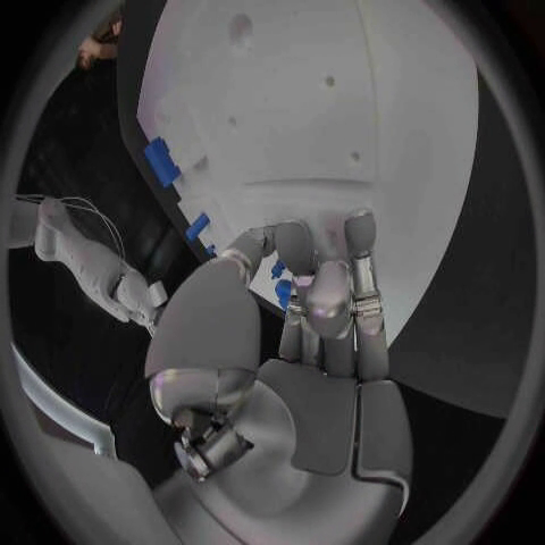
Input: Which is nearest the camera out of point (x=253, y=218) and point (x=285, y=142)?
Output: point (x=285, y=142)
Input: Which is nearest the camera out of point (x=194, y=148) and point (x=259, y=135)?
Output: point (x=259, y=135)
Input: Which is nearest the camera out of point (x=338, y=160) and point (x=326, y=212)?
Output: point (x=338, y=160)
